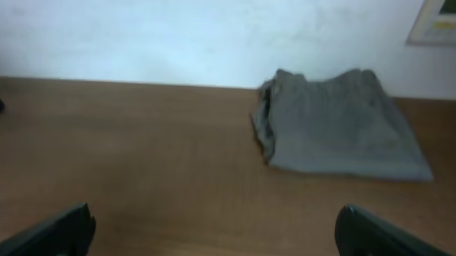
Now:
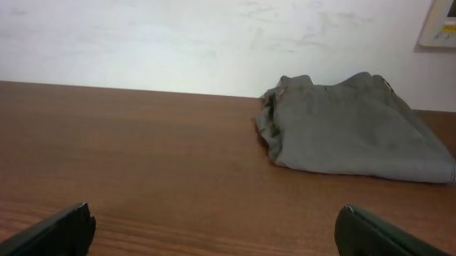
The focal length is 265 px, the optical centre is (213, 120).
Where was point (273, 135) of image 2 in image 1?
[268, 135]
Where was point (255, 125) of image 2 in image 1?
[252, 122]
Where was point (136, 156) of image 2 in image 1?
[148, 159]
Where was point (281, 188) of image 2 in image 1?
[273, 189]
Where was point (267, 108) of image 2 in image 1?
[264, 103]
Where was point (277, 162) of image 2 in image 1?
[270, 164]
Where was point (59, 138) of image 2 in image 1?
[77, 142]
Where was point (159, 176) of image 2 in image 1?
[169, 180]
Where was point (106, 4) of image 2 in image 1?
[103, 3]
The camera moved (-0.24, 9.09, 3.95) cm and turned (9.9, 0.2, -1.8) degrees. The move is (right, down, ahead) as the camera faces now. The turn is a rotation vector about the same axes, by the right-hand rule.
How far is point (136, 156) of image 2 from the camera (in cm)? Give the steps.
Match in image 1: (148, 159)
Lens distortion: small
With the camera's turn undone = (148, 159) rotated by (-9.9, -0.2, 1.8) degrees = (142, 205)
Parallax in y = 205 - 156 = 49 px
Pixels from centre = 205 - 120 = 85 px
Depth = (focal length · move down - pixels from centre · move ahead) / parallax = (265 · 9.09 - 85 · 3.95) / 49 = (2408.85 - 335.75) / 49 = 2073.1 / 49 = 42.3 cm
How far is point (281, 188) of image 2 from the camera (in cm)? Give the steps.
Match in image 1: (273, 189)
Lens distortion: small
With the camera's turn undone = (273, 189) rotated by (-9.9, -0.2, 1.8) degrees = (273, 243)
Parallax in y = 243 - 188 = 55 px
Pixels from centre = 243 - 120 = 123 px
Depth = (focal length · move down - pixels from centre · move ahead) / parallax = (265 · 9.09 - 123 · 3.95) / 55 = (2408.85 - 485.85) / 55 = 1923 / 55 = 35.0 cm
